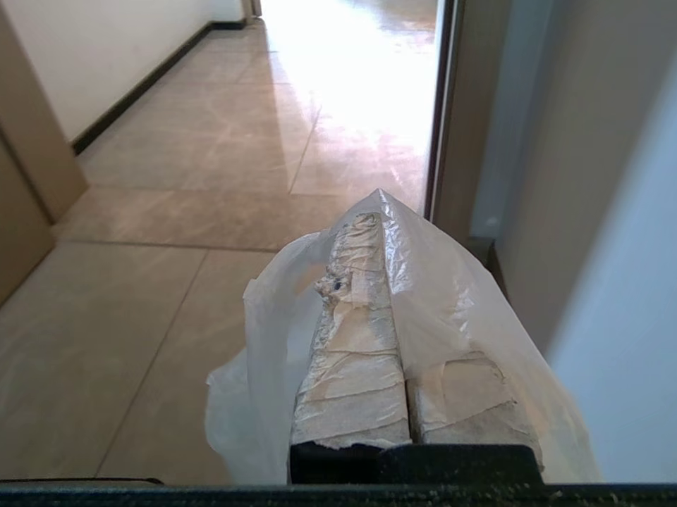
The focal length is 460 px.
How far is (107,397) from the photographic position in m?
0.845

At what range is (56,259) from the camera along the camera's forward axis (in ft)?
3.746

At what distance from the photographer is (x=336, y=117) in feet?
5.538

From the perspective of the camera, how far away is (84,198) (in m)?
1.346

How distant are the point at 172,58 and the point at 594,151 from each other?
2.108 metres

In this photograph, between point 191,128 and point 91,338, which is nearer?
point 91,338

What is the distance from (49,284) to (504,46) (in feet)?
3.598

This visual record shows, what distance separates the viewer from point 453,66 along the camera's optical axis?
0.796 metres

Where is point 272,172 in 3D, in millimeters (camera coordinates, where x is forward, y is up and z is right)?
(1411, 248, -204)

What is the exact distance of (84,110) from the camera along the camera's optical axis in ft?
5.204

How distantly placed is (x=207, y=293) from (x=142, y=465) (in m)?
0.389

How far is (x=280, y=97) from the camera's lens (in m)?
1.841

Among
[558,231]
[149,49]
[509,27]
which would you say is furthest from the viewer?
[149,49]

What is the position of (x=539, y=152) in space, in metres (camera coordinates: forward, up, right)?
(0.766, 0.172, 0.341)

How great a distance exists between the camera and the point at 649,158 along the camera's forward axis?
445 millimetres

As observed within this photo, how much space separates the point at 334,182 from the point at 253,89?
0.810 m

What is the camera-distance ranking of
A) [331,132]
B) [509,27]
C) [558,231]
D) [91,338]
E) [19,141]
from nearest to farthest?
1. [558,231]
2. [509,27]
3. [91,338]
4. [19,141]
5. [331,132]

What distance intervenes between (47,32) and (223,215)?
0.830 m

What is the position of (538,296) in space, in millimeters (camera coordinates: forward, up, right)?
(748, -71, 331)

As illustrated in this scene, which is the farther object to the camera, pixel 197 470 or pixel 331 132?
pixel 331 132

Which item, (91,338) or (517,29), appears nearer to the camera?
(517,29)

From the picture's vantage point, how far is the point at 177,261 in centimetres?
112.0

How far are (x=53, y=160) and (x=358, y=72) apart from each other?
1282mm
